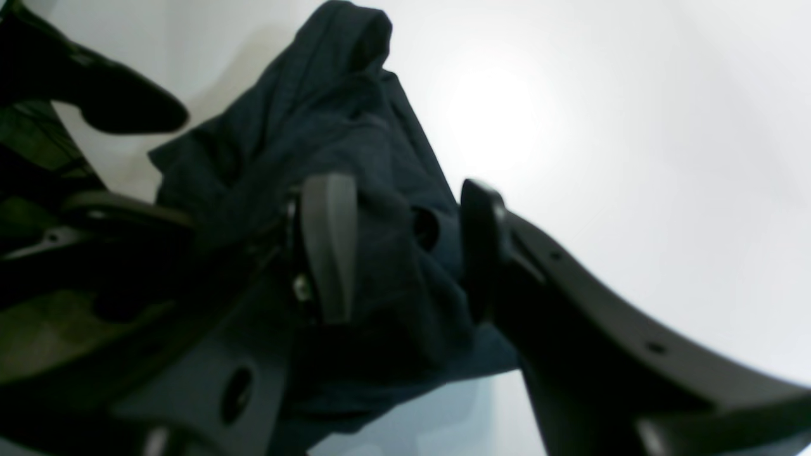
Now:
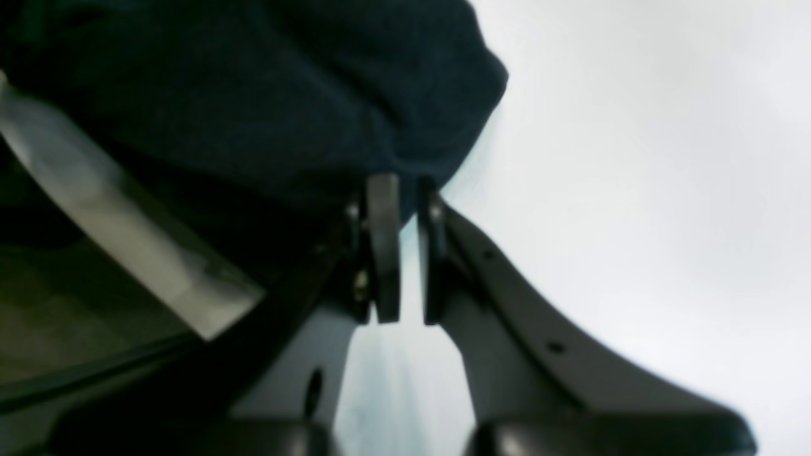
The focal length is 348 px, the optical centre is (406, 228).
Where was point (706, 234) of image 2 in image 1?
out of view
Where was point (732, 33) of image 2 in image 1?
out of view
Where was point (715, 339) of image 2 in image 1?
out of view
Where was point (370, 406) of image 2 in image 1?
out of view
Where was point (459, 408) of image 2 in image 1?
out of view
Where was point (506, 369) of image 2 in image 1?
on the gripper
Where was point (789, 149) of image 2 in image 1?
out of view
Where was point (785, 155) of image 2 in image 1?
out of view
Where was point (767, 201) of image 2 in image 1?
out of view
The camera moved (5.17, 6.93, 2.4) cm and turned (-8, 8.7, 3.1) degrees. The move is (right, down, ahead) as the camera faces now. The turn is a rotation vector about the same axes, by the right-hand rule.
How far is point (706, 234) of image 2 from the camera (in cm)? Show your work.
In image 1: out of view, so can't triangulate
Depth by eye ≈ 17.8 cm
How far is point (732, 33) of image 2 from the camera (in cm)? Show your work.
In image 1: out of view, so can't triangulate
Depth by eye ≈ 19.2 cm
